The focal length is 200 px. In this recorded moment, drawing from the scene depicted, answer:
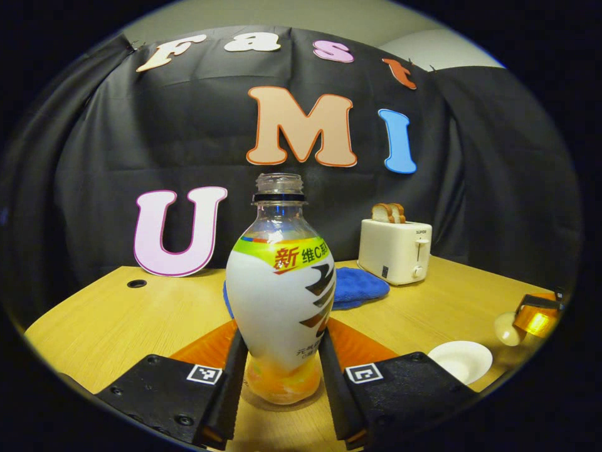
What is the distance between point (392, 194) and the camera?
0.708 m

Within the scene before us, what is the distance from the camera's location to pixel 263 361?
0.319 ft

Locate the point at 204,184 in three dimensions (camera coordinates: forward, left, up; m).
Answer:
(0.515, 0.272, 0.137)

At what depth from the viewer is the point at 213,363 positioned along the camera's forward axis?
0.068m

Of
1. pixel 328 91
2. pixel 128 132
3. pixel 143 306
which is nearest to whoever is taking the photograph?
pixel 143 306

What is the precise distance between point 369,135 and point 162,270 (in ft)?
2.769

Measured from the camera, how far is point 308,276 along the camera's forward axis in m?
0.082

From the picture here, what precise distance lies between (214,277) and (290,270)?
1.490ft

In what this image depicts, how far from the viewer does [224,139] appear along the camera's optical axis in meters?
0.510

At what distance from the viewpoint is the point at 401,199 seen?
0.714 m

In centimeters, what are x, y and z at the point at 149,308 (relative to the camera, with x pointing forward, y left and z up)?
(25.7, 27.1, -17.1)

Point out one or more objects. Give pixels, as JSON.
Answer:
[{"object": "water bottle", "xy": [281, 295]}]

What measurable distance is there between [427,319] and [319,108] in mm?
738

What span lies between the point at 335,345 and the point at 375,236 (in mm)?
416

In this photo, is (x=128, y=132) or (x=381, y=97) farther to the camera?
(x=381, y=97)

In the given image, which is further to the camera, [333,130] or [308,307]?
[333,130]

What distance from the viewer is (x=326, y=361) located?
81 millimetres

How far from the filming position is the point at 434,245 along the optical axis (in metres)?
0.768
